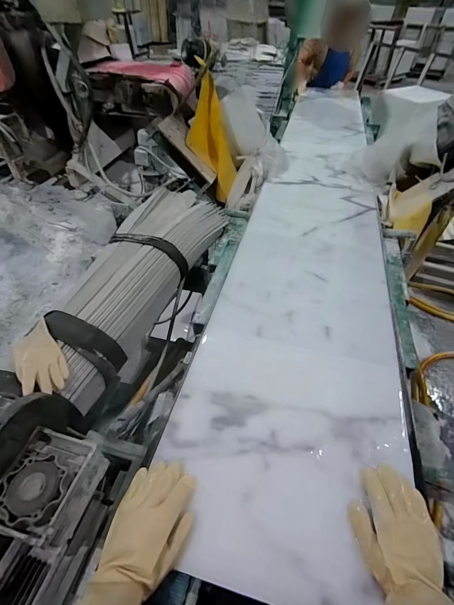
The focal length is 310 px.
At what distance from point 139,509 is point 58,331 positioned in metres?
0.52

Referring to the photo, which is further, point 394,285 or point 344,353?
point 394,285

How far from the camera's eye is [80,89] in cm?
218.6

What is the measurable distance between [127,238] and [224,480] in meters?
0.82

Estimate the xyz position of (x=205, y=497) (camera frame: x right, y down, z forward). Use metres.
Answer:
(-0.036, 0.327, 0.518)

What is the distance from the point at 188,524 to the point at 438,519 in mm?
1166

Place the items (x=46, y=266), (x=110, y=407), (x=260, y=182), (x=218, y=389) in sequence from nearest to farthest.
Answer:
(x=218, y=389)
(x=110, y=407)
(x=260, y=182)
(x=46, y=266)

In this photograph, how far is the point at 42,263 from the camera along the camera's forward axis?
2.08 meters

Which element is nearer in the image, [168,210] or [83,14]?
[168,210]

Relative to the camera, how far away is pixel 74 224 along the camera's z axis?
230.9 centimetres

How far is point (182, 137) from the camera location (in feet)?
4.16

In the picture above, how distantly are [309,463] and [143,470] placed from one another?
29.6 centimetres

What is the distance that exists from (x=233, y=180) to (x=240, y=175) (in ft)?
0.12

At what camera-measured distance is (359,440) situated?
586 millimetres

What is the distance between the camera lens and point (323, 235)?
1.04m

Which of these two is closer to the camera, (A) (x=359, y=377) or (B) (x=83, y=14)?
(A) (x=359, y=377)

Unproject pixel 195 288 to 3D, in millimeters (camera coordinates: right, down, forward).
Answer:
(-125, -53, 1211)

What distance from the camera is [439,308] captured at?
5.951 ft

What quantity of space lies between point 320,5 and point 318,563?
2628 mm

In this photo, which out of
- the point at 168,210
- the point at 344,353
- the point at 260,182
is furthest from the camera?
the point at 260,182

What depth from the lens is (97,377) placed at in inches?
32.76

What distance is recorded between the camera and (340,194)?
4.165ft

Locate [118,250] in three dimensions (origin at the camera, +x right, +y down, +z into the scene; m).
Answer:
(-0.356, -0.171, 1.021)
